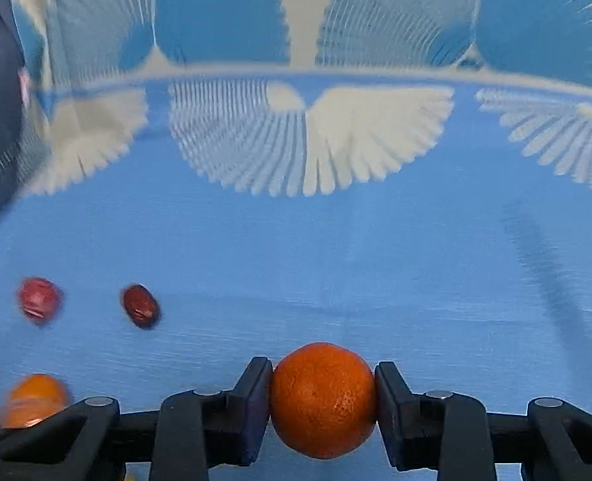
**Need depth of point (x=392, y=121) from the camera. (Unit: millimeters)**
417 mm

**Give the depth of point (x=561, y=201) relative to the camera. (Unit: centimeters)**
32.9 cm

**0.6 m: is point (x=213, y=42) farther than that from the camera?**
nope

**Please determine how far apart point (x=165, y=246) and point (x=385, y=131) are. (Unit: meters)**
0.206 m

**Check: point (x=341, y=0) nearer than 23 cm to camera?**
nope

